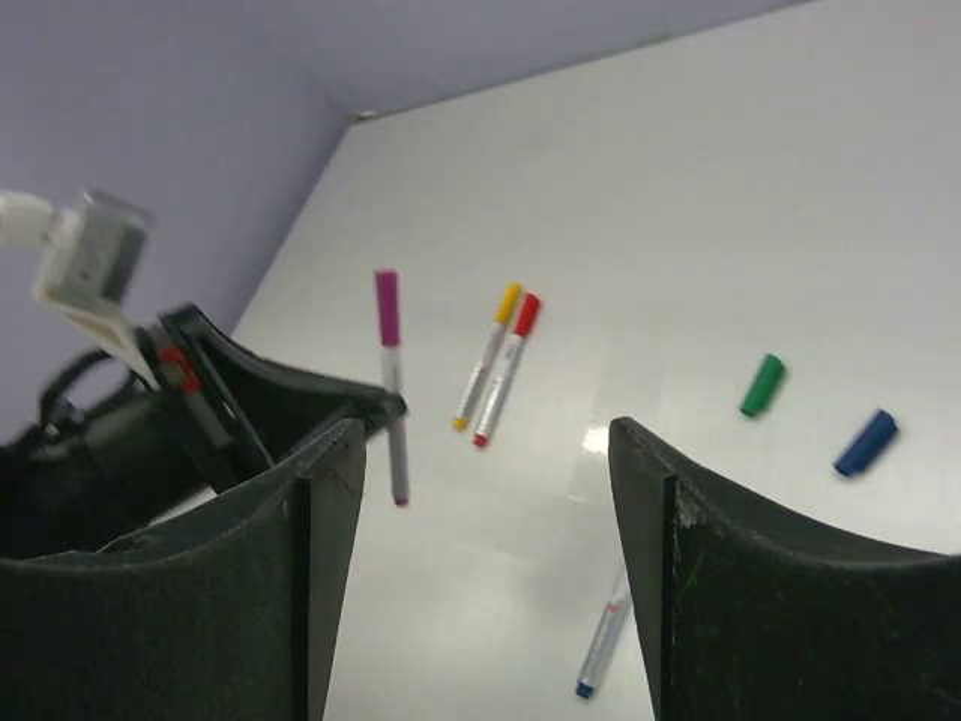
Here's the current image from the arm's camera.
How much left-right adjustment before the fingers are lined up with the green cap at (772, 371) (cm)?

18.0 cm to the right.

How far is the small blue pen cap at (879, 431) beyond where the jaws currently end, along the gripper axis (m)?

The small blue pen cap at (879, 431): 0.094 m.

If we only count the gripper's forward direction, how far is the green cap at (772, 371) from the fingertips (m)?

Still 0.149 m.

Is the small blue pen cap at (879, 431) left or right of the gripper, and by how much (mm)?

217 mm to the right.

